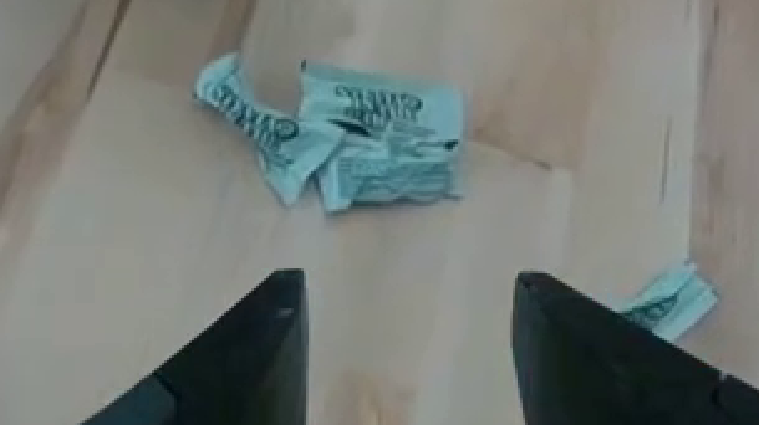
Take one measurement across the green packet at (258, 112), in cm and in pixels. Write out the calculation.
True size: about 5.1 cm
Opposite edges: (209, 63), (315, 169)
Size in the image = sqrt((315 - 209)^2 + (169 - 63)^2) = 150 px
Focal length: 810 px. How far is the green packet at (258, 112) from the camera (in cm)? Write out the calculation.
Depth = focal length * true size / size in the image = 810 * 5.1 / 150 = 27.5 cm
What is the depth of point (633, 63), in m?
0.32
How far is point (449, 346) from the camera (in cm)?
26.4
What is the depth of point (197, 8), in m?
0.30
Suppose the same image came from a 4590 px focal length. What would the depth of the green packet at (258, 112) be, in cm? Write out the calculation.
Depth = focal length * true size / size in the image = 4590 * 5.1 / 150 = 156.1 cm
